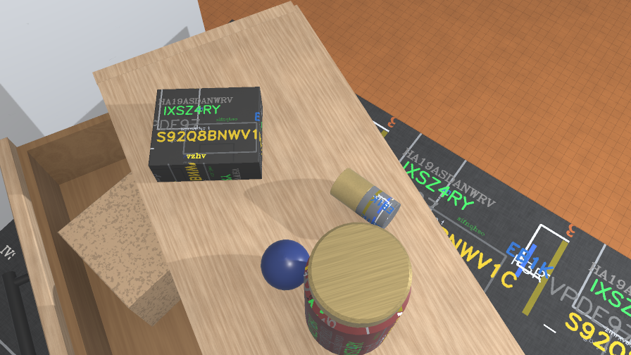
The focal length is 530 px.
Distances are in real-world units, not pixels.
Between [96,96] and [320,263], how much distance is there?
2.482ft

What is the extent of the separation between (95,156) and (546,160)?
1371mm

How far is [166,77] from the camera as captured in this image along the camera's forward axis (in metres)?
0.49

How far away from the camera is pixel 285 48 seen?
19.78 inches

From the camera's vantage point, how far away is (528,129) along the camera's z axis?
5.318ft

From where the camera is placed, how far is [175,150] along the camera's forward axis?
416mm

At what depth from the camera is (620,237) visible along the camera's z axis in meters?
1.46

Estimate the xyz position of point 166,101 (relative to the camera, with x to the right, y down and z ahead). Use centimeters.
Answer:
(-12.2, -6.3, 43.7)

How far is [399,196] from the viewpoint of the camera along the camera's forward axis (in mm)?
433

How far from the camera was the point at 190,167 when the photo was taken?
41.6 centimetres

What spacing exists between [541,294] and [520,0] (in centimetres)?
143.5

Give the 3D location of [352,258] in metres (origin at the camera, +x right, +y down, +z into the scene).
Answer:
(0.021, 0.045, 0.301)

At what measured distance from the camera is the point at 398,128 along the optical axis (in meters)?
0.85

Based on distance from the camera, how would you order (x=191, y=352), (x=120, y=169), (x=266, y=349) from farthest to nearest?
(x=120, y=169)
(x=191, y=352)
(x=266, y=349)

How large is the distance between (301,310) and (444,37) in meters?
1.57

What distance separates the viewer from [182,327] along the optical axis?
48.4 centimetres

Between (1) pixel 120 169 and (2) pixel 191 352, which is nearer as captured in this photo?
(2) pixel 191 352

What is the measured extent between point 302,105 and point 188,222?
0.470 feet

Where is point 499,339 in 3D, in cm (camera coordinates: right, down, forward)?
(13.2, 11.6, 38.2)

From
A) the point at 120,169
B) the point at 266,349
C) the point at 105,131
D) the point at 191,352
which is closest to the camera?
the point at 266,349

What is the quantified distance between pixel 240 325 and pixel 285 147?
0.15 meters
